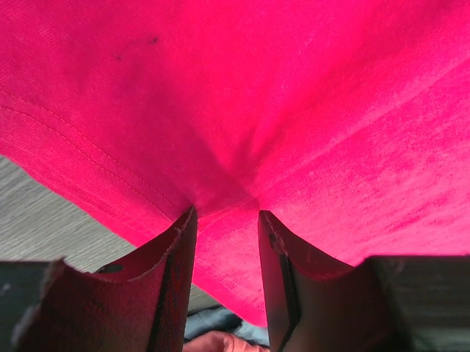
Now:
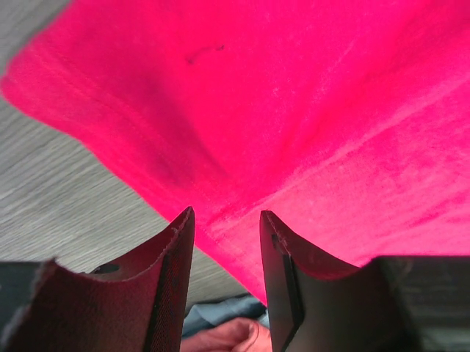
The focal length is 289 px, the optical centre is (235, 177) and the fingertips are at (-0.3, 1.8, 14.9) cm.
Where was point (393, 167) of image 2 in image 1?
[369, 171]
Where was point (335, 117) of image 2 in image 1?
[300, 119]
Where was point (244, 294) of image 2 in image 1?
[218, 305]
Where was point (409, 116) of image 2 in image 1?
[383, 115]
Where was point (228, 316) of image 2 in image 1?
[202, 329]
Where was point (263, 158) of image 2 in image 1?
[220, 166]
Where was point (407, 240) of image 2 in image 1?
[388, 245]
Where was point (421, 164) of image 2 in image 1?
[400, 166]
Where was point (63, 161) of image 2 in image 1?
out of view
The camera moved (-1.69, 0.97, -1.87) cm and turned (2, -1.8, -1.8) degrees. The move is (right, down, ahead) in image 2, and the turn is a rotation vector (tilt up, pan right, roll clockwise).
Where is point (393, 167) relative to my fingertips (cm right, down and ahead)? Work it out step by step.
Same point in image 1: (369, 171)
Lens distortion: small
Corrected for the turn = (369, 171) rotated by (-2, 1.8, 1.8) degrees = (380, 185)
Parallax in y = 185 - 167 = 18 px
Pixels from centre = 185 - 177 = 8 px
Depth = (focal length * move down - pixels from centre * move ahead) / parallax = (289 * 0.97 - 8 * (-1.87)) / 18 = (280.33 - (-14.96)) / 18 = 295.29 / 18 = 16.4 cm
Right of the camera = (x - centre x) * depth / focal length = (393 - 235) * 16.4 / 289 = 9.0 cm
Down from the camera = (y - centre y) * depth / focal length = (167 - 177) * 16.4 / 289 = -0.6 cm
From the fingertips = (right, down, depth) - fingertips = (9.0, -0.6, 16.4) - (-0.3, 1.8, 14.9) = (9.3, -2.4, 1.5) cm
Between the fingers? no
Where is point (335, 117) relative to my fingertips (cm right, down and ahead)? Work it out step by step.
Same point in image 1: (300, 119)
Lens distortion: small
Corrected for the turn = (300, 119) rotated by (-2, 1.8, 1.8) degrees = (311, 131)
Parallax in x = 311 - 335 = -24 px
Pixels from centre = 311 - 235 = 76 px
Depth = (focal length * move right - pixels from centre * move ahead) / parallax = (289 * (-1.69) - 76 * (-1.87)) / (-24) = (-488.41 - (-142.12)) / (-24) = -346.29 / (-24) = 14.4 cm
Right of the camera = (x - centre x) * depth / focal length = (335 - 235) * 14.4 / 289 = 5.0 cm
Down from the camera = (y - centre y) * depth / focal length = (117 - 177) * 14.4 / 289 = -3.0 cm
From the fingertips = (right, down, depth) - fingertips = (5.0, -3.0, 14.4) - (-0.3, 1.8, 14.9) = (5.3, -4.8, -0.5) cm
Between the fingers? no
